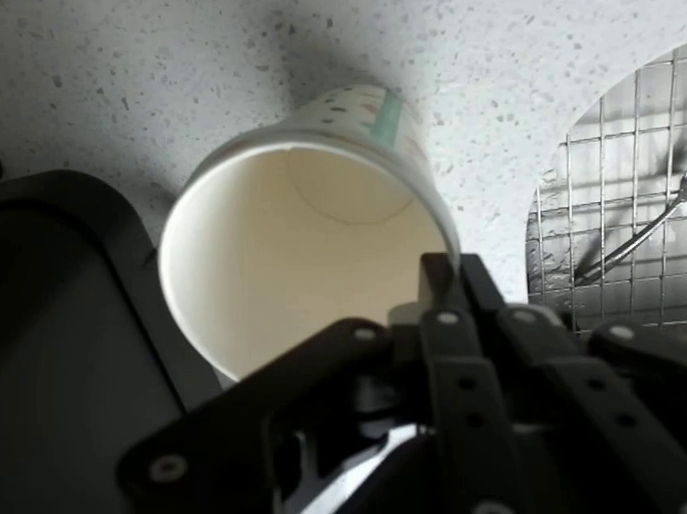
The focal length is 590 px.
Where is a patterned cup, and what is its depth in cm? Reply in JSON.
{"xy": [297, 274], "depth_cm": 22.7}
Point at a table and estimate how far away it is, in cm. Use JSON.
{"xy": [145, 34], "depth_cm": 26.4}
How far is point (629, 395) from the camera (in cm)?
9.4
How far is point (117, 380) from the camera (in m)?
0.213
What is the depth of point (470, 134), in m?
0.270
